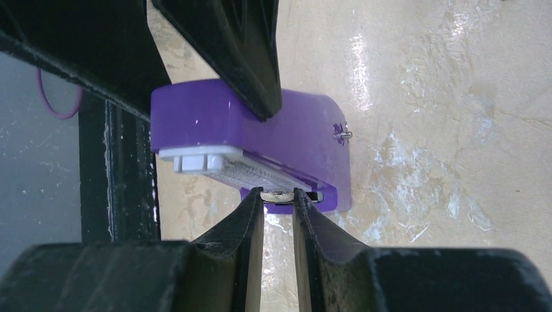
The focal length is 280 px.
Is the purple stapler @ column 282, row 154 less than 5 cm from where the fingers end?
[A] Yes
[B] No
A
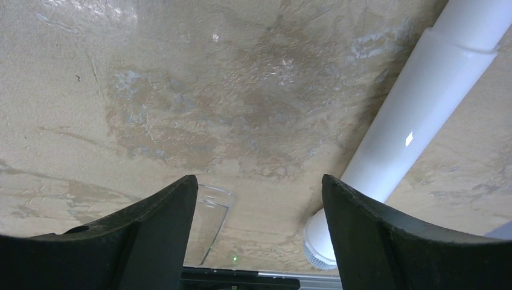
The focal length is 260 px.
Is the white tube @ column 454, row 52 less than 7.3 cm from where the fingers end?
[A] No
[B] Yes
A
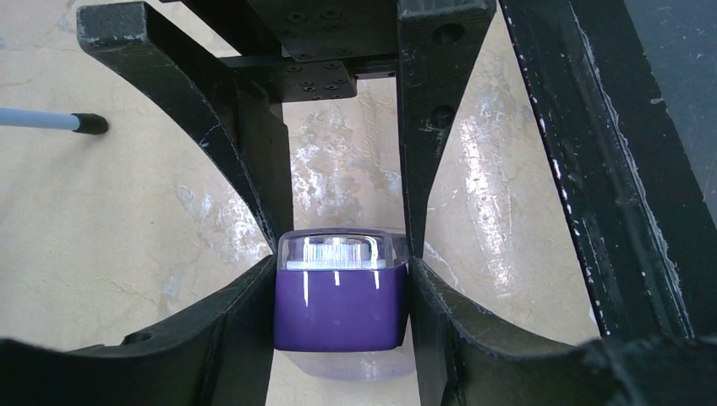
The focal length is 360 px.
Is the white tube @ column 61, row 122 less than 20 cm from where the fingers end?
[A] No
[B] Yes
A
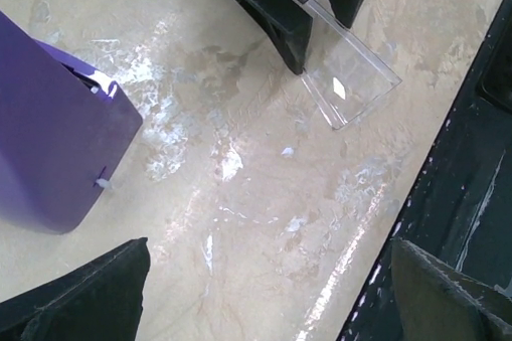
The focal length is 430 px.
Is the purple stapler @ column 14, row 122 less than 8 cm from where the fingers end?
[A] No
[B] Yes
A
